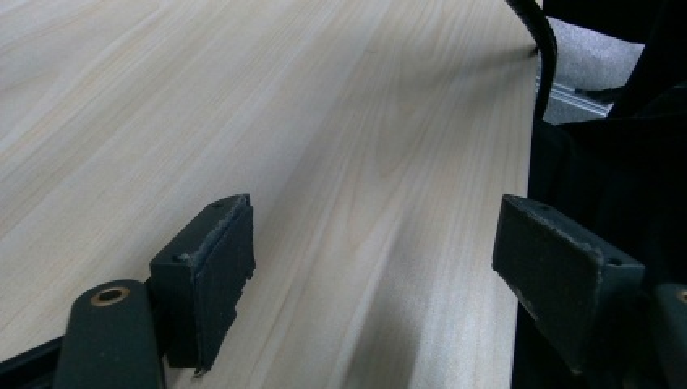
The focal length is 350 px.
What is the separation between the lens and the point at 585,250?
6.9cm

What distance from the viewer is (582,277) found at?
0.07 metres

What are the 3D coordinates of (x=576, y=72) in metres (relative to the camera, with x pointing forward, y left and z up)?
(1.309, -0.871, 0.460)

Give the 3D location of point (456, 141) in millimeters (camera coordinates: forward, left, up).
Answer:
(183, -58, 28)

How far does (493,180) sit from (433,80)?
7.2 cm

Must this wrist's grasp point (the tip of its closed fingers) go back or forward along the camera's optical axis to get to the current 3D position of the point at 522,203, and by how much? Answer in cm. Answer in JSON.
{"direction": "back", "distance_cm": 2.4}

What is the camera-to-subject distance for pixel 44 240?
130mm

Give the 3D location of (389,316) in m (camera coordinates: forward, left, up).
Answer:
(0.132, -0.017, -0.046)

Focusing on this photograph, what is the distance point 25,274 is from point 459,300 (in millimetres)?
159

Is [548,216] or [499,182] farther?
[499,182]

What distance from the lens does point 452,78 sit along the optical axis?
0.21 m

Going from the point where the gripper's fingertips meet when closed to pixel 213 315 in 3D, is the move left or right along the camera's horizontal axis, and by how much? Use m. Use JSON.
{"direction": "left", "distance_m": 0.037}

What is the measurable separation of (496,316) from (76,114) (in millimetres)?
204

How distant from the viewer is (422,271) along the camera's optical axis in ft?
0.47

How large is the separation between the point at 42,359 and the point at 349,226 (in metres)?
0.11

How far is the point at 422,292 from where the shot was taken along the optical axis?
13.9 cm

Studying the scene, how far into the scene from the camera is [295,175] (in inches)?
6.27

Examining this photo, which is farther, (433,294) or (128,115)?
(128,115)

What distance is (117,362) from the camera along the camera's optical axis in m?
0.05

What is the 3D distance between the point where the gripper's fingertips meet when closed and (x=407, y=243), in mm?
42

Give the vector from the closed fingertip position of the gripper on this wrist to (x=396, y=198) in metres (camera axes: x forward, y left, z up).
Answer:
(0.046, -0.014, 0.006)

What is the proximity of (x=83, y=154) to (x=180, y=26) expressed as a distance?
97 millimetres

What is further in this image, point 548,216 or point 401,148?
point 401,148

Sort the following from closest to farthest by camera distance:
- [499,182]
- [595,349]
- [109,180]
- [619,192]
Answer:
[595,349], [109,180], [499,182], [619,192]

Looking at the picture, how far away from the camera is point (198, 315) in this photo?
0.07m

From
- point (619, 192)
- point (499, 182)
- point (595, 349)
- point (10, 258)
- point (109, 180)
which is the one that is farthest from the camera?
point (619, 192)

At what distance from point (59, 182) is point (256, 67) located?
107 millimetres
